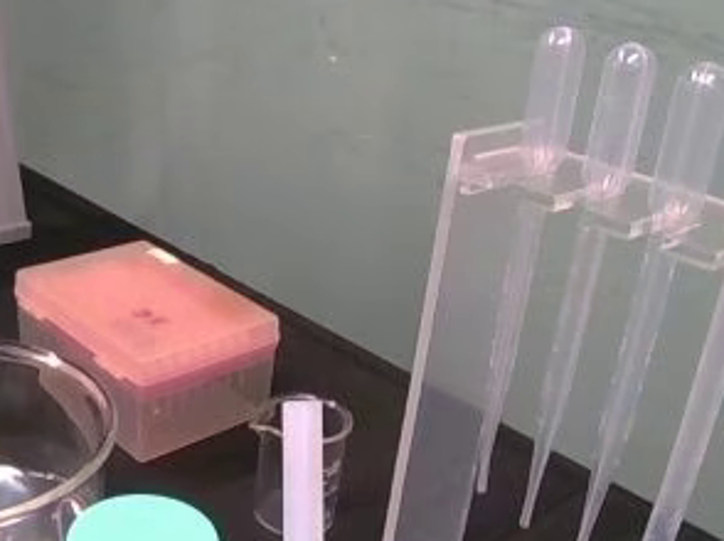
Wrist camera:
Is the distance from the camera to the spot at pixel <382, 102> smaller than the distance from the camera to the spot at pixel <520, 529>? -> No.
Work out how far the spot at pixel <358, 488> is from the spot at pixel <173, 534>. Tell me briefly. -> Looks like 9.4 in.
distance camera the spot at pixel <427, 259>
Tell me briefly. -> Around 34.5 in.
What's the distance to the spot at pixel <358, 488> from the camera position? Tell me briefly. -> Around 17.4 in.
Compared with the spot at pixel <643, 350>, is the spot at pixel <173, 534> farther from the camera? -> No.
Give me the depth of the spot at pixel <166, 409>. Answer in a sentence. -> I'd estimate 17.0 in.
